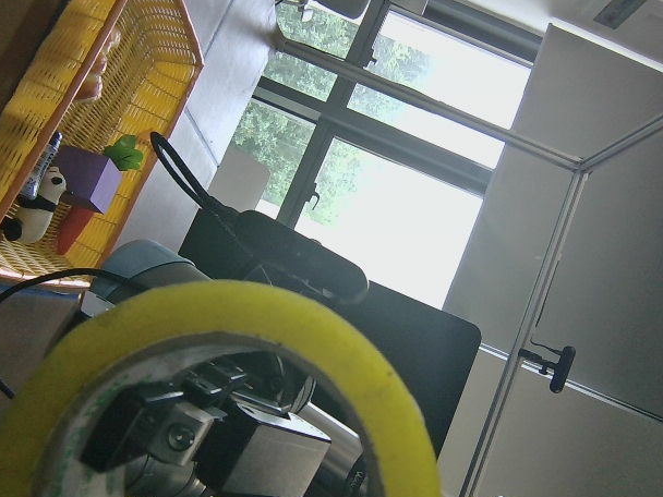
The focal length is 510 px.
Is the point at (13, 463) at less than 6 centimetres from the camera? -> no
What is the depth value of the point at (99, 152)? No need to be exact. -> 73 centimetres
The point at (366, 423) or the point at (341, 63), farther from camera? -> the point at (341, 63)
